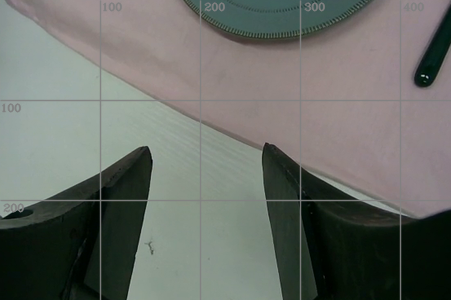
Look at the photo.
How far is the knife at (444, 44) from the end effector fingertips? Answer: Right now, the knife at (444, 44) is 21.5 centimetres from the gripper tips.
